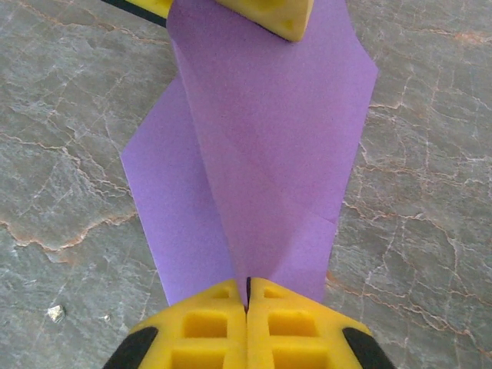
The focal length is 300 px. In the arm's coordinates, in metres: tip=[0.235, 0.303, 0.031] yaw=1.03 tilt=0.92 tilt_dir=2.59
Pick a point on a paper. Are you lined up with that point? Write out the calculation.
Paper: pixel (277, 108)
Spot straight below the gripper: (249, 300)
Gap right in the picture: about 0.014 m
Gap up in the picture: about 0.086 m
Picture right, in the arm's axes = (cos(yaw), sin(yaw)) = (cos(1.03), sin(1.03)) = (0.515, 0.857)
Picture up, in the arm's axes = (-sin(yaw), cos(yaw)) = (-0.857, 0.515)
Move = gap right * picture right + gap up * picture up = 0.014 * (0.515, 0.857) + 0.086 * (-0.857, 0.515) = (-0.066, 0.056) m
New position = tip + move = (0.235, 0.303) + (-0.066, 0.056) = (0.169, 0.359) m
Distance to move = sqrt((-0.066)^2 + 0.056^2) = 0.087 m
Lined up (within 0.02 m)? 0.087 >= 0.02, so no
